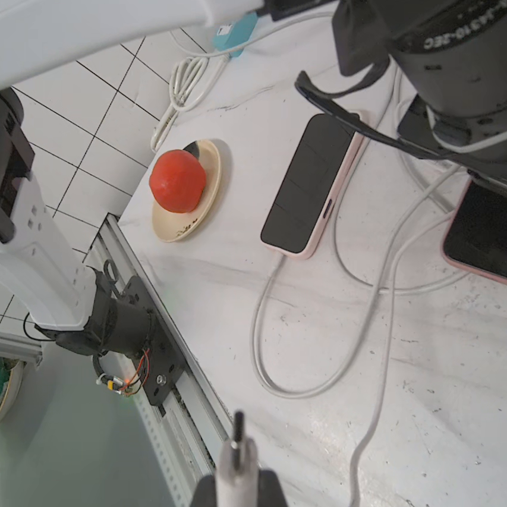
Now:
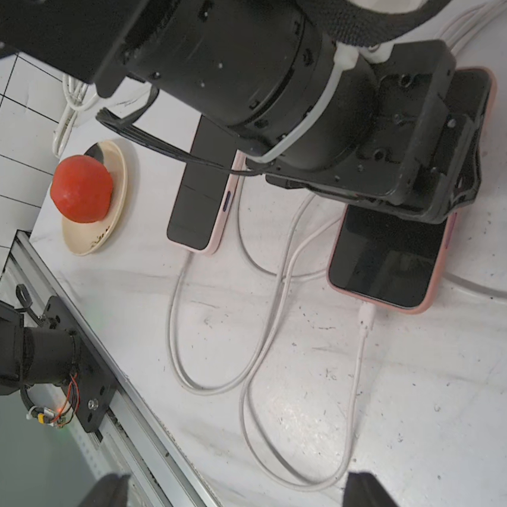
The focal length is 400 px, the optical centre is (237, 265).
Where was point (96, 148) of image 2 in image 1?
[194, 146]
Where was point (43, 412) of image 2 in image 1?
[112, 380]
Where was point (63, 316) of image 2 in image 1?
[141, 295]
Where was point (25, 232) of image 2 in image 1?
[114, 216]
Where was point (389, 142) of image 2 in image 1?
moved
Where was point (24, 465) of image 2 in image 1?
[87, 426]
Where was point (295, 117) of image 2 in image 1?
moved
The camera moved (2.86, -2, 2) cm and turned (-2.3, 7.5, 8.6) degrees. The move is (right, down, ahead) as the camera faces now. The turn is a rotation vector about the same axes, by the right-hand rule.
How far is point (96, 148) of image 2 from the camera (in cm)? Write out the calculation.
Match in image 1: (194, 146)
Lens distortion: small, but non-square pixels can throw off triangulation
Estimated depth ≈ 56.5 cm
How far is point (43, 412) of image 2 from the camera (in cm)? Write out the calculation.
Match in image 1: (112, 380)
Lens distortion: small, but non-square pixels can throw off triangulation
Estimated depth ≈ 52.0 cm
